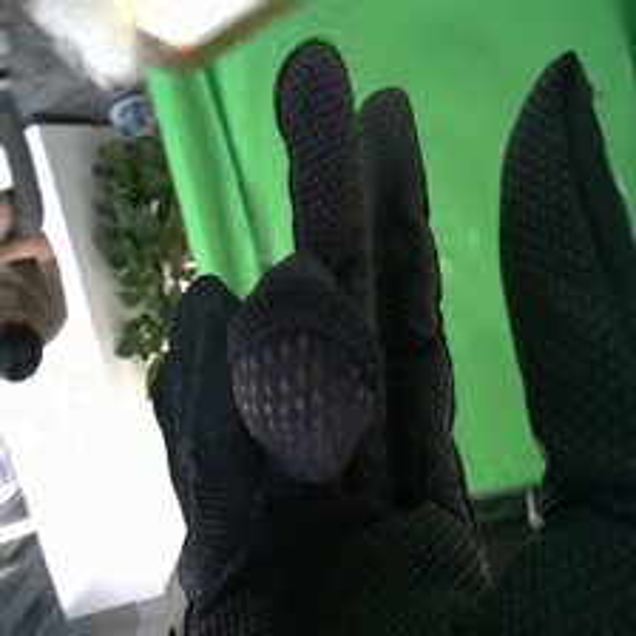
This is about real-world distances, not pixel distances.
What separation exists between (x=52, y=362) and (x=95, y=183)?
865mm

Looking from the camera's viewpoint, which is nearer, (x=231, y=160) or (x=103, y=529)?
(x=231, y=160)

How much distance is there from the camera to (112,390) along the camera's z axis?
8.282ft

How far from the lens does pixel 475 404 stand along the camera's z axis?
4.241 ft

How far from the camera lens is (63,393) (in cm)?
255.1

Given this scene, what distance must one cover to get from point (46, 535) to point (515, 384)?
11.915 feet

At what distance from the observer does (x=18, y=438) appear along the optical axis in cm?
264.1

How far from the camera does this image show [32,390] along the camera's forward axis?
8.395 ft

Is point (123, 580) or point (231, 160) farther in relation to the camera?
point (123, 580)

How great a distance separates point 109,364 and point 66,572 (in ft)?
4.114

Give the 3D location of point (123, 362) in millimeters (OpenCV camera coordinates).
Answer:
(-1613, 213, 2601)

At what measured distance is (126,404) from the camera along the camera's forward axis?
8.525 feet

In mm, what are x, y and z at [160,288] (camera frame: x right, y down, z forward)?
(-1364, -131, 2713)

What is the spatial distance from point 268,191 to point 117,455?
2198mm

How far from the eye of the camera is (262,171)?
1.254 metres

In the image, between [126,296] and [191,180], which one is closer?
[191,180]

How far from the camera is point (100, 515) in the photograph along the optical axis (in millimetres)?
2713

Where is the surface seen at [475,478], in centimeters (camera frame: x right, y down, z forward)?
(66.2, 39.2, 136.6)

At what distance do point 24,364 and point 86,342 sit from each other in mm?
897

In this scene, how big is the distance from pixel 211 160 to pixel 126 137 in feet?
5.848

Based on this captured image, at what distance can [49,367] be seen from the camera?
2522mm
